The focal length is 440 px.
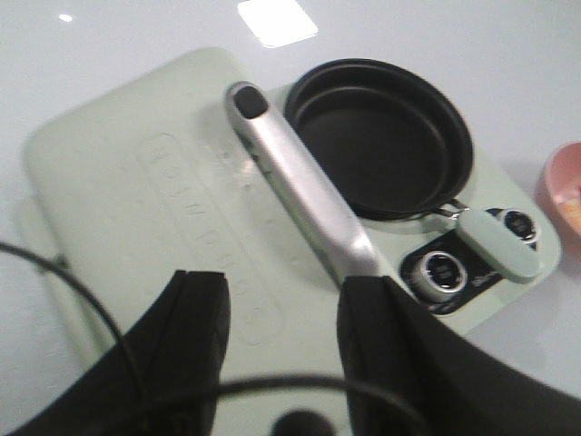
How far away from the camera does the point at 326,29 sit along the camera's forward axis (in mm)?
556

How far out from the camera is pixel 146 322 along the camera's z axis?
8.8 cm

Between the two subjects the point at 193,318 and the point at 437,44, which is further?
the point at 437,44

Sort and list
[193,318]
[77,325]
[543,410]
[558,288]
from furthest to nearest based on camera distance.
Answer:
[558,288] > [77,325] > [193,318] > [543,410]

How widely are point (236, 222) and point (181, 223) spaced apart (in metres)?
0.033

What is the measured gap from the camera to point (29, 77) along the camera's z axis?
0.440 metres

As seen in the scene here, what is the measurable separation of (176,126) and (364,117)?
0.631 ft

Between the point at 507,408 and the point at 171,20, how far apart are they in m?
0.534

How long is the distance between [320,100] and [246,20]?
0.634ft

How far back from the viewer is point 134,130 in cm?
29.1

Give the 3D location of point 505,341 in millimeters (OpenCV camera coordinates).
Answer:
(185, 124, 388)

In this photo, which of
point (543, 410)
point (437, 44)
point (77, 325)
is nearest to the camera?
point (543, 410)

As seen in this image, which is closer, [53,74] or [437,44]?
[53,74]

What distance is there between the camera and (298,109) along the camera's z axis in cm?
38.5

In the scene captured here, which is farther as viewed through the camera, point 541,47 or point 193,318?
point 541,47

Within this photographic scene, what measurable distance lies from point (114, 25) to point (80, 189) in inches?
11.52

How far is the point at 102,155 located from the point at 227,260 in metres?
0.108

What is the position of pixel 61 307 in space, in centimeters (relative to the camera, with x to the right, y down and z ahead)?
(-13.7, 6.6, 26.8)

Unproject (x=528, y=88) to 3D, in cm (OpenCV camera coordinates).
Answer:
(30.0, -13.8, 56.8)

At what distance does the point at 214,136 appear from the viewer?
0.287 meters

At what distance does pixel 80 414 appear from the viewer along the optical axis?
0.065 meters

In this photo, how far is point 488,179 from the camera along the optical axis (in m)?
0.400

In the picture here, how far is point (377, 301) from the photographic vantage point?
0.102 meters
